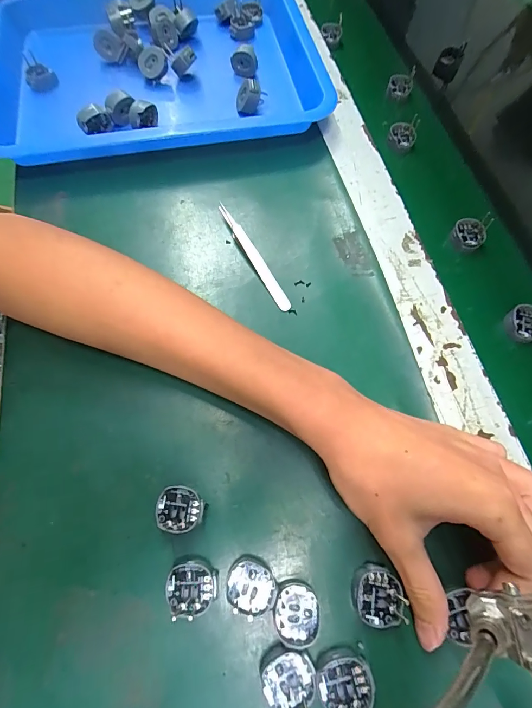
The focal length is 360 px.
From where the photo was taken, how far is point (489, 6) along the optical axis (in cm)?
91.7

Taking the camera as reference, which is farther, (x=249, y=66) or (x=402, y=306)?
(x=249, y=66)

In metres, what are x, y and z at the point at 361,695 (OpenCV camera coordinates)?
(0.048, 0.173, 0.195)

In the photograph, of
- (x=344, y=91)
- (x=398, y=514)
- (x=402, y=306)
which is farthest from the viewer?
(x=344, y=91)

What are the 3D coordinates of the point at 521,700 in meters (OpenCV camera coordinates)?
(0.135, 0.182, 0.205)

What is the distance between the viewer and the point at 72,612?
0.210 m

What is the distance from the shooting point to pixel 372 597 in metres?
0.211

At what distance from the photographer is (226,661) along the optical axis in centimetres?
20.5

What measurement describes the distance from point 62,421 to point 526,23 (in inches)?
54.03

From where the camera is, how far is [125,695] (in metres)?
0.198

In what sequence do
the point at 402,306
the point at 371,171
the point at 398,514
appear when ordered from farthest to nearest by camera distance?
the point at 371,171 > the point at 402,306 > the point at 398,514

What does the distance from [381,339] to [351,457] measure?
0.348 ft

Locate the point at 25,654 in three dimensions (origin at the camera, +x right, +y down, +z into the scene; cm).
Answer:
(-13.1, 16.4, 20.4)

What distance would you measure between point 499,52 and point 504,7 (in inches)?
4.15

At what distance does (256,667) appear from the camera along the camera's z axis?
204 mm

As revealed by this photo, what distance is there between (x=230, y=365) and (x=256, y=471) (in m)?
0.077

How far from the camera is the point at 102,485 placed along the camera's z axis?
9.13 inches

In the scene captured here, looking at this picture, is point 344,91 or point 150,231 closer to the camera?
point 150,231

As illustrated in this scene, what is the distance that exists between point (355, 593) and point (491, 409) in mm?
152

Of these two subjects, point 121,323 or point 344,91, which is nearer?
point 121,323

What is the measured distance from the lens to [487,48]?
1.008 m

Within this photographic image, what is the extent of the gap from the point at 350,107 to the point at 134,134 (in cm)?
22.9

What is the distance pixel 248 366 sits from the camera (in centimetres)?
20.7
